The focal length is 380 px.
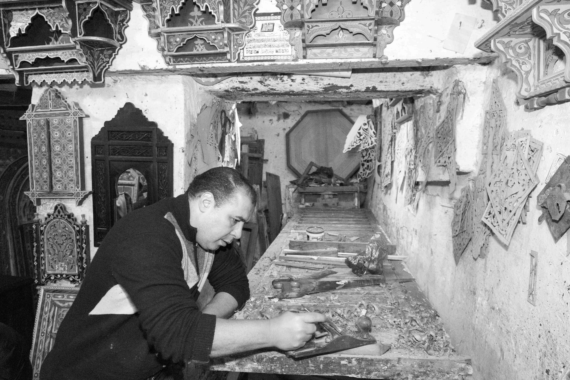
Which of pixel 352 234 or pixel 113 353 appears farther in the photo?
pixel 352 234

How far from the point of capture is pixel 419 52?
232cm

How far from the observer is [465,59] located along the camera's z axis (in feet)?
7.41

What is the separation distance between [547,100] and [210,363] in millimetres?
1872

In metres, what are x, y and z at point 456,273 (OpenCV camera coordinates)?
(1.14, 0.55, 2.54)

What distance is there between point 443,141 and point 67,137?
110 inches

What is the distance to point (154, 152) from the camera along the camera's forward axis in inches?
112

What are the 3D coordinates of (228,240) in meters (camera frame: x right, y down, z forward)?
(-0.28, 0.25, 1.89)

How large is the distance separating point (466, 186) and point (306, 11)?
144 centimetres

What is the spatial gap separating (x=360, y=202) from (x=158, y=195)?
554 cm

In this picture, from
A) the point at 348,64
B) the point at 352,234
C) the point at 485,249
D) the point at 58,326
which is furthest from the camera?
the point at 352,234

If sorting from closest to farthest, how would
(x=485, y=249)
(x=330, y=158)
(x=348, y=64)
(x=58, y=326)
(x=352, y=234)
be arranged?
(x=485, y=249)
(x=348, y=64)
(x=58, y=326)
(x=352, y=234)
(x=330, y=158)

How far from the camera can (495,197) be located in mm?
1847

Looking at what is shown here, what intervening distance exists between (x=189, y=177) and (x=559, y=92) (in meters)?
2.33

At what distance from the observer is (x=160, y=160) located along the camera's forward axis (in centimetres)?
285

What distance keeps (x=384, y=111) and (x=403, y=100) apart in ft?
6.31

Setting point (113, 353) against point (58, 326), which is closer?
point (113, 353)

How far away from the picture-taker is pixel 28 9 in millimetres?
2639

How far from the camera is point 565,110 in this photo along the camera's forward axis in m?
1.38

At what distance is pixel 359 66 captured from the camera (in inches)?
98.7

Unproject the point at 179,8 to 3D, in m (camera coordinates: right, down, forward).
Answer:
(-0.69, -1.19, 2.50)

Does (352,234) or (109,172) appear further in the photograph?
(352,234)

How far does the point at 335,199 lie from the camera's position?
7.21 meters
